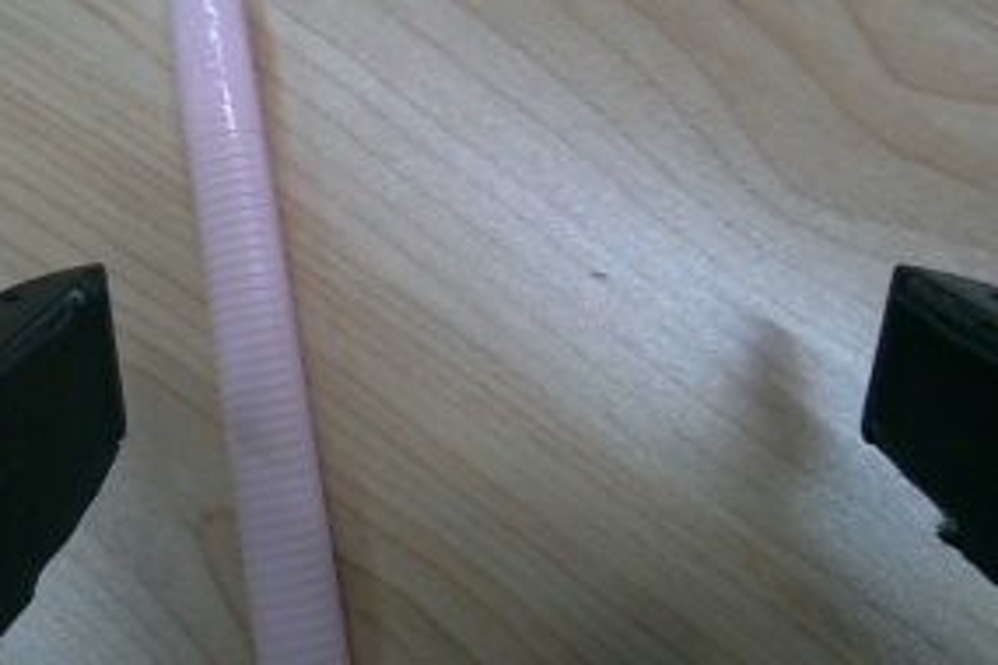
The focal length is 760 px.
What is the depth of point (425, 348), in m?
0.120
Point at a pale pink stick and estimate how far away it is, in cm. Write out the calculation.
Location: (267, 411)
Opposite edges: (203, 251), (279, 240)
Size in the image = sqrt((279 - 203)**2 + (251 - 240)**2) = 77 px
True size ~ 1.2 cm
Depth = focal length * true size / size in the image = 760 * 1.2 / 77 = 11.8 cm
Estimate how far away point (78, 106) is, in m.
0.135
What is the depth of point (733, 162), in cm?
12.1
